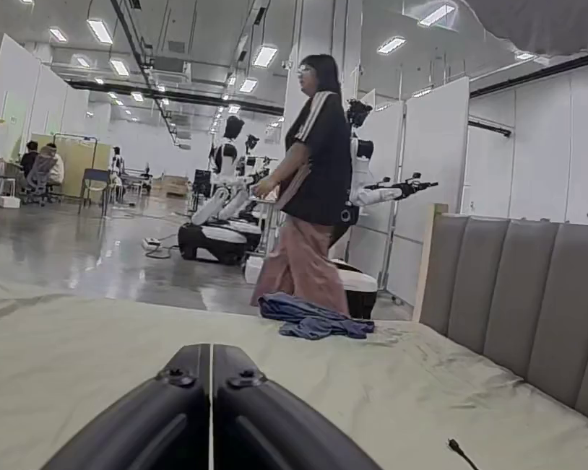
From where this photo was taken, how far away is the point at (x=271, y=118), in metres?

8.216

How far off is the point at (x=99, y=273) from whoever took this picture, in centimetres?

316.4

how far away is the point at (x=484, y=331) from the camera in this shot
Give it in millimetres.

992

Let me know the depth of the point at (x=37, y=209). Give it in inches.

226.0

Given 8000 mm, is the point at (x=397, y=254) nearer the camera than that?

Yes.

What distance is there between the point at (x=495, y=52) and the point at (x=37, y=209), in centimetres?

998.6

